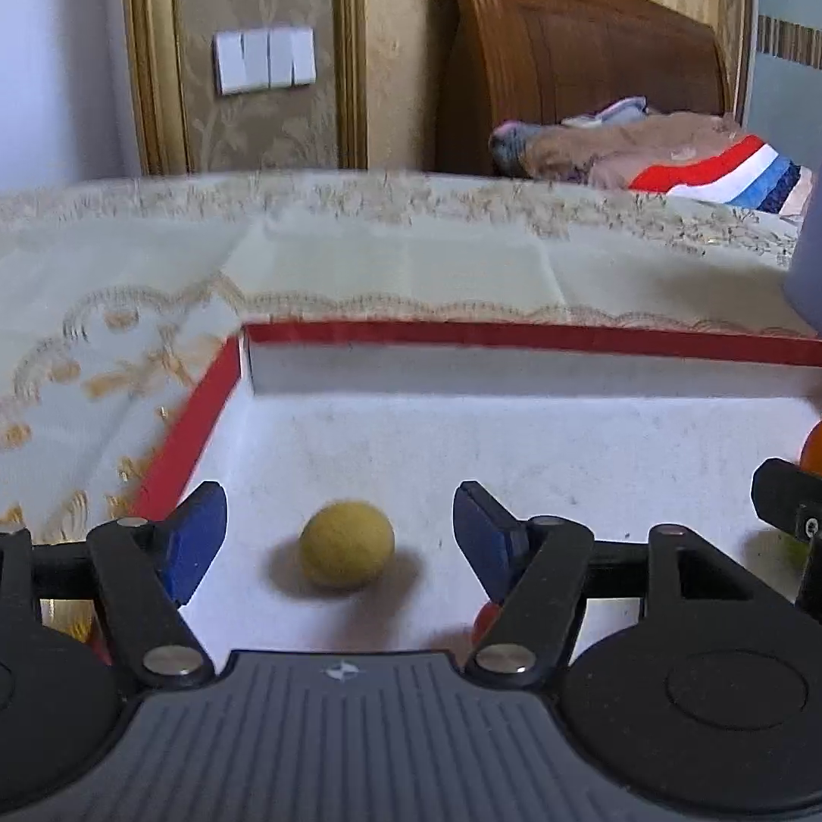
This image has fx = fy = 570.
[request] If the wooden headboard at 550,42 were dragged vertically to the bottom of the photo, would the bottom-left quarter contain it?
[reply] no
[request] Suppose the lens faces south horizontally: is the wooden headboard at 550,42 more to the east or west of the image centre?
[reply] west
